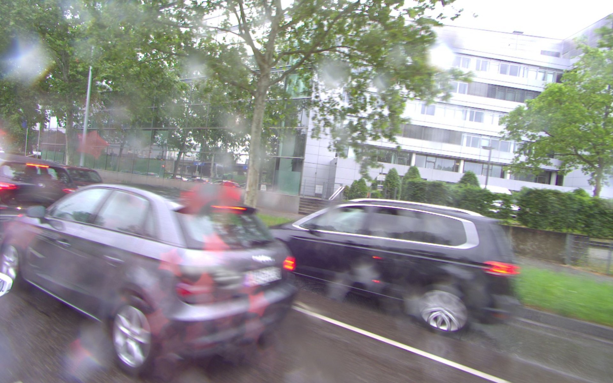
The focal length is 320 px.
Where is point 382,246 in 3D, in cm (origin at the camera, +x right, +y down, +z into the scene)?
(108, 65, 456)

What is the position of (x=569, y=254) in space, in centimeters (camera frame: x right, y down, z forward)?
(1106, 222, 1331)

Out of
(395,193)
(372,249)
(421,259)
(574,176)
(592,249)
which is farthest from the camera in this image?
(574,176)

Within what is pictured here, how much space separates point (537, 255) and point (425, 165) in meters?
35.3

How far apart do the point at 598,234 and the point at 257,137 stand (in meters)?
16.4

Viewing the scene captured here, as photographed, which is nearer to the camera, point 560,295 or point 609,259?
point 560,295

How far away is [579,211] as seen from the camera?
1480 cm

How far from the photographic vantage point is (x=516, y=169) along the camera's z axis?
2669 centimetres

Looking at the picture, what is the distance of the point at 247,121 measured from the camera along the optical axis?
15032 mm

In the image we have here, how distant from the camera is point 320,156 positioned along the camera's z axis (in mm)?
45051

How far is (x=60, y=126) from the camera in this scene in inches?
1091

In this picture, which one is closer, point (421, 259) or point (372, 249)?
point (421, 259)

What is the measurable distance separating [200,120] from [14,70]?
1743 centimetres

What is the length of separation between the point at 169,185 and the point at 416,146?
112ft

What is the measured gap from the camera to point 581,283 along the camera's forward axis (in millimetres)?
7174

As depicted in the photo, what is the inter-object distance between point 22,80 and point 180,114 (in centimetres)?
1721

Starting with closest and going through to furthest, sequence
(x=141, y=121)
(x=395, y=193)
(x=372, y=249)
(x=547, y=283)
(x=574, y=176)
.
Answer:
1. (x=372, y=249)
2. (x=547, y=283)
3. (x=141, y=121)
4. (x=395, y=193)
5. (x=574, y=176)

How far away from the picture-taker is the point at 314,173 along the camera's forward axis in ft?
148

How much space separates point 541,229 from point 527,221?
643 mm

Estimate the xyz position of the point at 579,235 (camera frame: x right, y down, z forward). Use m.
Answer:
(13.09, 1.65, 15.15)

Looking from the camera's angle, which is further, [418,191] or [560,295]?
[418,191]

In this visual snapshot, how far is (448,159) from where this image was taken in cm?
4809

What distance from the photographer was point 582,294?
6430 millimetres
